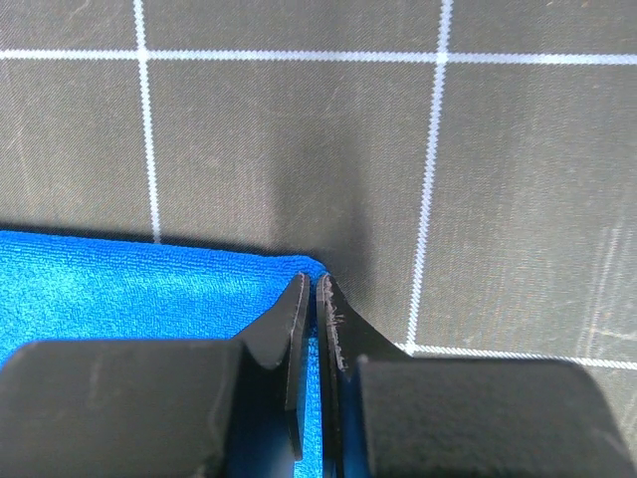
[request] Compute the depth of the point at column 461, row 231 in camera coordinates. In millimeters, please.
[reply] 142 mm
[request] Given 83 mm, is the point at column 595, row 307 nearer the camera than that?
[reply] no
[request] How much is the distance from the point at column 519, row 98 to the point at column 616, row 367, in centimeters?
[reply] 11.0 cm
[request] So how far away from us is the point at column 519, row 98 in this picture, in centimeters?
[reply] 12.8 cm
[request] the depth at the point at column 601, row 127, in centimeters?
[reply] 12.7 cm
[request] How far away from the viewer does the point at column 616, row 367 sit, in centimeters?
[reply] 14.9 cm
